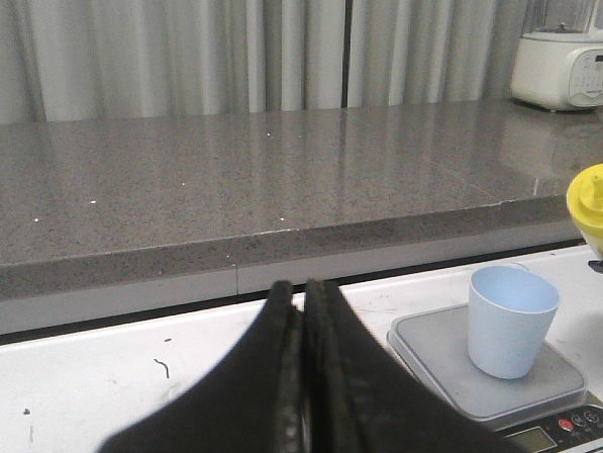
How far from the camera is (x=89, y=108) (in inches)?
42.99

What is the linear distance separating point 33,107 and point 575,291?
1085 mm

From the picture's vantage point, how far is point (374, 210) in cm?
66.2

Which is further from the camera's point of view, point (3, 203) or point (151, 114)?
point (151, 114)

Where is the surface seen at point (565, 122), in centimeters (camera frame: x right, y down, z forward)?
(60.0, -23.6, 111.8)

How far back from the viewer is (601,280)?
0.687 metres

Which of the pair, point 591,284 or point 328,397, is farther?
point 591,284

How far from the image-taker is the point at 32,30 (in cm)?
99.2

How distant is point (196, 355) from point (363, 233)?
25.1 cm

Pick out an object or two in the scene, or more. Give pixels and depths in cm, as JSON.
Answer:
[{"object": "cup", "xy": [509, 323], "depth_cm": 42.2}, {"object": "white appliance", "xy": [569, 60], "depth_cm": 112.5}, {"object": "grey counter", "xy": [237, 186], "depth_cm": 73.7}]

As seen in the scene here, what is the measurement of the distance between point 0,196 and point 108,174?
0.483 ft

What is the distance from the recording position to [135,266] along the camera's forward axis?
0.570 metres

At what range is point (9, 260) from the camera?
21.13 inches

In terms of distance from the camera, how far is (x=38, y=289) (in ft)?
1.800

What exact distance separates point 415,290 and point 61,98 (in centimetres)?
84.7

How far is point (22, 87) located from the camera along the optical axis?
1.049 metres

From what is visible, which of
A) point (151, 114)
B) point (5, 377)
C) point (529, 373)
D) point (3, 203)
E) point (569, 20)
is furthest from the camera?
point (569, 20)

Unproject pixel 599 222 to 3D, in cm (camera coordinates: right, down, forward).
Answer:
(25.2, -0.3, 41.9)
